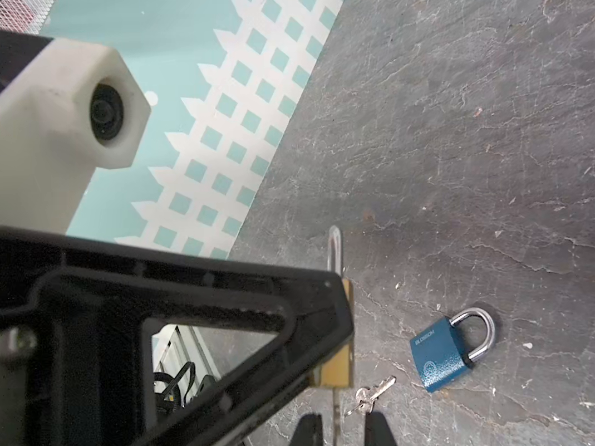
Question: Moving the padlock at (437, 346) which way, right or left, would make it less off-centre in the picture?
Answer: left

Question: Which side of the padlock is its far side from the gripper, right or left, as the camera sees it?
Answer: right

